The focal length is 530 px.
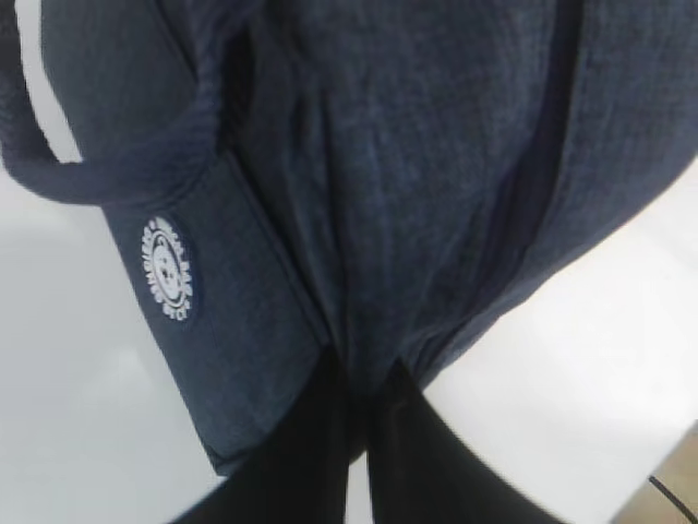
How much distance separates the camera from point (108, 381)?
0.775ft

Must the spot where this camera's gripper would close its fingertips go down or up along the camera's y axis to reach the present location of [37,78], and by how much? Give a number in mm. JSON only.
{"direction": "up", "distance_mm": 120}

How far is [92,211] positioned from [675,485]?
326mm

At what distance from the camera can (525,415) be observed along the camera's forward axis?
0.896ft

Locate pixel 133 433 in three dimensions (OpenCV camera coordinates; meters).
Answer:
(-0.092, 0.081, 0.232)

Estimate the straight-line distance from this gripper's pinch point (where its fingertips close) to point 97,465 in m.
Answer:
0.161

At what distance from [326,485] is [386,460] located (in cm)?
1.2

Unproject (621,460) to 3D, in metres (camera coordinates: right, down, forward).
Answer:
(0.139, 0.111, 0.278)

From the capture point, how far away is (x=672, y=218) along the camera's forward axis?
0.332 metres

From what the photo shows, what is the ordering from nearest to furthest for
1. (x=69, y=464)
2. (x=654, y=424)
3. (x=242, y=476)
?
1. (x=242, y=476)
2. (x=69, y=464)
3. (x=654, y=424)

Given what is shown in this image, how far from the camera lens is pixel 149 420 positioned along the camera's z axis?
0.235 m

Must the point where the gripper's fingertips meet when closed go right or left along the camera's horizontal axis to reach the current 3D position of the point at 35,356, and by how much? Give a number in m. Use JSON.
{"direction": "left", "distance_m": 0.138}

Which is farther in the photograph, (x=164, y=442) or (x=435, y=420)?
(x=164, y=442)

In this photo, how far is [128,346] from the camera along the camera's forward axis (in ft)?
0.795

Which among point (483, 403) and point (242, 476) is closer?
point (242, 476)

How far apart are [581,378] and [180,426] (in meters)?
0.204

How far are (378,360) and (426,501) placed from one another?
0.043m

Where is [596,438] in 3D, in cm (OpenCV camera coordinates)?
(12.7, 10.0, 27.8)

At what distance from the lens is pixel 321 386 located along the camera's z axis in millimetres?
97

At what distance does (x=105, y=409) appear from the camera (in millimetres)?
232

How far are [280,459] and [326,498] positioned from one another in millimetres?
11

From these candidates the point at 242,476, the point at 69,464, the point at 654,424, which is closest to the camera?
the point at 242,476

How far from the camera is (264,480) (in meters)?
0.070

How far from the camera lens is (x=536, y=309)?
0.293 metres

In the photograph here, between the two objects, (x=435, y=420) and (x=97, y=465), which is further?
(x=97, y=465)

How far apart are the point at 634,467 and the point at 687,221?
0.504 feet

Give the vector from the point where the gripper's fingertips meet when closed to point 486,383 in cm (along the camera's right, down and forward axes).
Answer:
(6.7, 3.5, 15.3)
